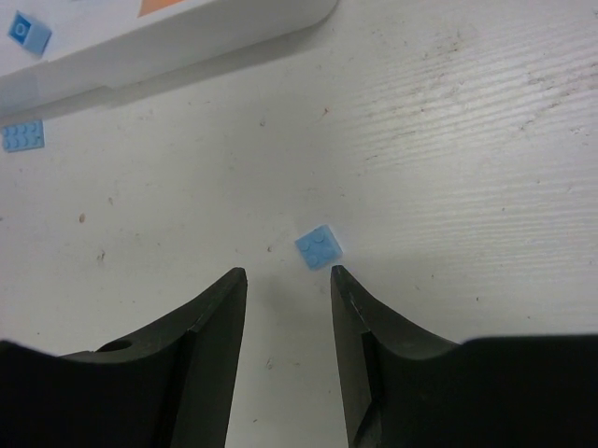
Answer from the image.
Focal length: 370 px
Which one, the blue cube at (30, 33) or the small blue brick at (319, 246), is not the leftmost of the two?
the small blue brick
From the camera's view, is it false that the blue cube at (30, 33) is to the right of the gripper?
yes
